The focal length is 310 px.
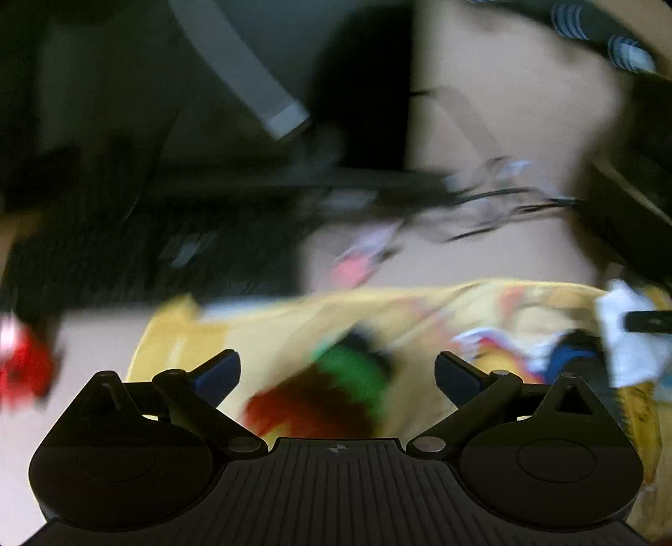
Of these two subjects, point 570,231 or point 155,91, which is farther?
point 570,231

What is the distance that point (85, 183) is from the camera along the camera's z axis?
0.810 ft

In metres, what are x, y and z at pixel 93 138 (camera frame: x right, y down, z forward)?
(-0.241, -0.136, 0.219)

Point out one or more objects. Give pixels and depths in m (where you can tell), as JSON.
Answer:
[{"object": "crochet toy", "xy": [327, 395], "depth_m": 0.170}, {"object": "black keyboard", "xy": [147, 252], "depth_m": 0.278}, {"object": "red toy", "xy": [20, 370]}, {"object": "yellow printed cloth", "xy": [294, 323], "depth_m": 0.272}]

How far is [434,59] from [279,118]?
0.24 metres

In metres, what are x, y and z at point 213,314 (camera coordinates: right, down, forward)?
(-0.110, 0.035, 0.268)

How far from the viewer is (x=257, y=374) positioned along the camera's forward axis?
0.24m

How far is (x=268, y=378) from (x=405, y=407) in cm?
11.0

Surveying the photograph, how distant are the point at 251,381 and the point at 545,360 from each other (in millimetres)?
264

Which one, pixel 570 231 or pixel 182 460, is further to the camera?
pixel 570 231

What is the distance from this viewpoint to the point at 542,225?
41.1 cm

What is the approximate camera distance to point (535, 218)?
1.380ft

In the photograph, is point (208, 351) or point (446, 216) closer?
point (208, 351)

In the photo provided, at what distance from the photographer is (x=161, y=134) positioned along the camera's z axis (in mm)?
230

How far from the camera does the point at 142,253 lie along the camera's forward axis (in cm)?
27.7

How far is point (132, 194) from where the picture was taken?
10.47 inches

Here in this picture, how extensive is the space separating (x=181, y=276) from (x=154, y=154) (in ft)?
0.39

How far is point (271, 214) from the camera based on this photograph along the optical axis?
0.31 meters
